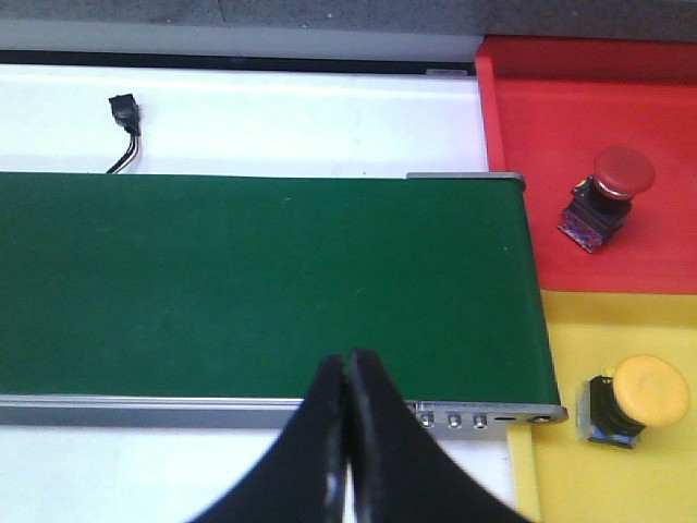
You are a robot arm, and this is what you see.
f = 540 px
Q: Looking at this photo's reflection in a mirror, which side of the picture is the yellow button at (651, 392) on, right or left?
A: left
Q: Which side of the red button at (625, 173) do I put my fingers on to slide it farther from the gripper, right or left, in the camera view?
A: left
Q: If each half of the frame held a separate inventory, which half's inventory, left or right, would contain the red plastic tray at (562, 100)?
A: right
